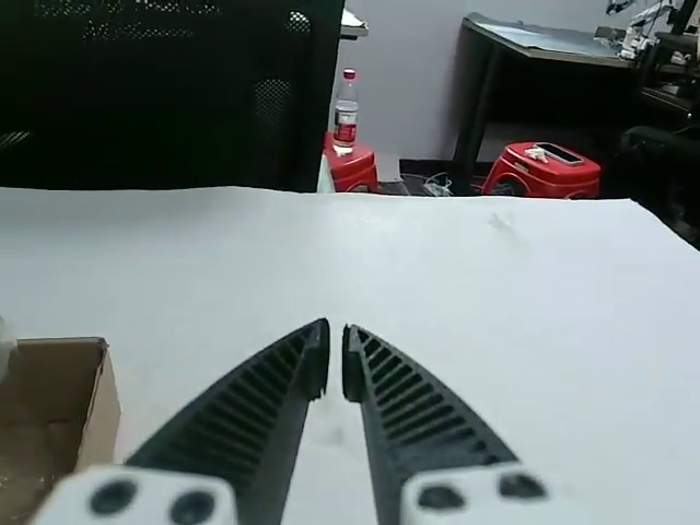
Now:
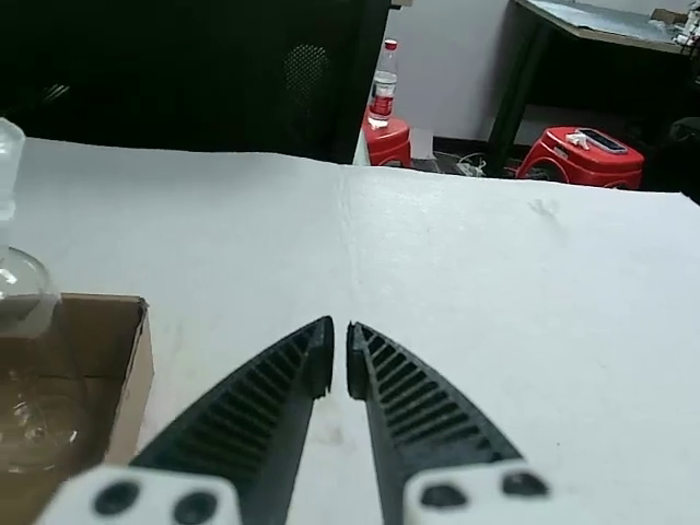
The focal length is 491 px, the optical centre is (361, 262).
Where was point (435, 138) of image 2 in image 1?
[401, 160]
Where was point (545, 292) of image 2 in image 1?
[508, 302]
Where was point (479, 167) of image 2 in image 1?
[446, 186]
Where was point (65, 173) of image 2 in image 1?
[23, 219]
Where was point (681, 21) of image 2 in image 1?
[622, 36]
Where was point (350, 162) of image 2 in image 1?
[314, 190]
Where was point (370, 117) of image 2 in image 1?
[335, 145]
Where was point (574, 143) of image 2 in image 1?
[533, 158]
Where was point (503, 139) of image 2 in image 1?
[467, 158]
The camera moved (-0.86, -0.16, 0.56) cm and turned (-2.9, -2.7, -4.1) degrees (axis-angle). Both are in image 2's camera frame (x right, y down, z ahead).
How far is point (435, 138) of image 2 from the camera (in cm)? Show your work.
Match in image 1: (401, 160)
Lens distortion: small
Corrected for the turn = (401, 160) rotated by (2.9, 2.7, 4.1) degrees = (433, 137)
Shift in x = 433 - 435 = -2 px, too small to triangulate
Estimated depth ≈ 217.8 cm
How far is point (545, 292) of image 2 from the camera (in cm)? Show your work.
Match in image 1: (508, 302)
Lens distortion: small
Corrected for the turn = (508, 302) rotated by (2.9, 2.7, 4.1) degrees = (531, 289)
Shift in x = 531 - 545 = -14 px
Pixels from centre = 531 - 361 = 170 px
Depth = (focal length * move right - pixels from centre * move ahead) / shift = (491 * (-0.86) - 170 * 0.56) / (-14) = (-422.26 - 95.2) / (-14) = -517.46 / (-14) = 37.0 cm
